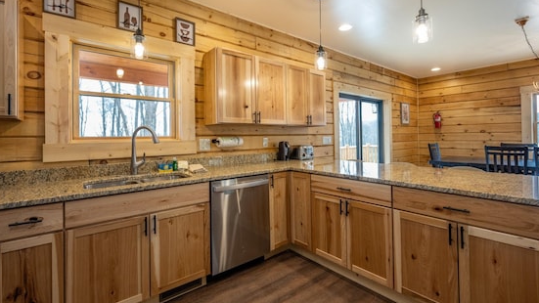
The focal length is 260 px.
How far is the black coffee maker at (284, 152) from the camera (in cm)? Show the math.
Edges: (284, 140), (282, 160)
Real size ≈ 24.8 cm
Apparent size = √((284 − 282)² + (160 − 140)²) = 20 px
Distance from the camera = focal length × real size / apparent size = 260 × 24.8 / 20 = 322.4 cm
